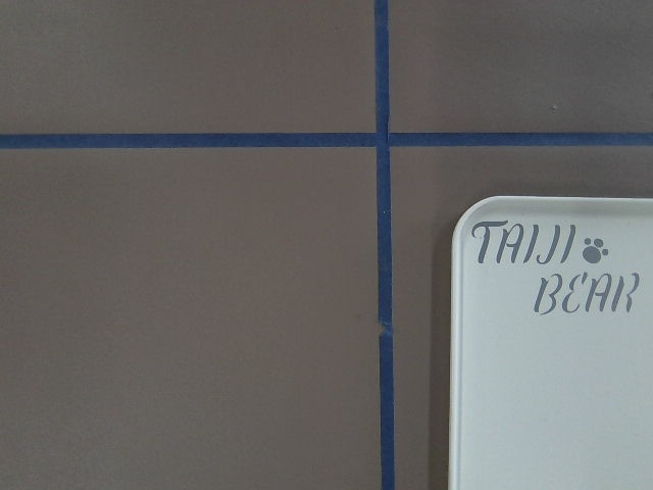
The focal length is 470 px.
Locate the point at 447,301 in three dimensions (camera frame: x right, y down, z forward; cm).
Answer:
(8.8, 3.9, 34.6)

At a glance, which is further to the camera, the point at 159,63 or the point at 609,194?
the point at 609,194

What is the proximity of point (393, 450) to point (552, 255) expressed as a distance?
0.605 feet

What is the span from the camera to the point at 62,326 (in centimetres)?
33.0

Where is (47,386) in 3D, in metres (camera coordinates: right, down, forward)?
(-0.195, 0.097, 0.330)

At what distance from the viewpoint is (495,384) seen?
347 mm

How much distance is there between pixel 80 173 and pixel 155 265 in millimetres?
82

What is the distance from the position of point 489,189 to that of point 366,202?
0.091 metres

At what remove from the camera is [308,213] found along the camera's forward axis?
0.339 metres

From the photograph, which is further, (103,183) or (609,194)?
(609,194)

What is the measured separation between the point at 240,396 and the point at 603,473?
276 millimetres

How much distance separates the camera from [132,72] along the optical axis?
0.330m

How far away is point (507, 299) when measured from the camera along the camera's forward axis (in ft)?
1.139

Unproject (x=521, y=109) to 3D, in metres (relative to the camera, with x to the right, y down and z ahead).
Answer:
(0.143, -0.101, 0.347)

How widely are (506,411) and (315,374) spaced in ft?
0.468

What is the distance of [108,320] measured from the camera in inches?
13.08

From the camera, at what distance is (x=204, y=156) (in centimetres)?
33.4

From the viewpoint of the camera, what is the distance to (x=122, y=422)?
0.334 metres

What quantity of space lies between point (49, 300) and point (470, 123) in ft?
1.063

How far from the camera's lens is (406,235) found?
0.344m
